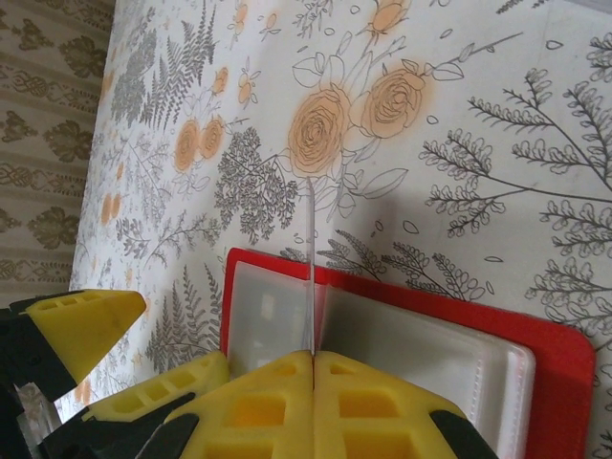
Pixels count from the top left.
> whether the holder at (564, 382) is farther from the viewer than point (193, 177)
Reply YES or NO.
NO
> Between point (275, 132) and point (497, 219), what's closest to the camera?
point (497, 219)
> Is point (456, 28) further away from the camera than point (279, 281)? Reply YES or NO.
NO
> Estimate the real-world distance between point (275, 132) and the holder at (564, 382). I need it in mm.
158
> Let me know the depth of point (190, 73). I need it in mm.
294
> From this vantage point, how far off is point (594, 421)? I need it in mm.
84
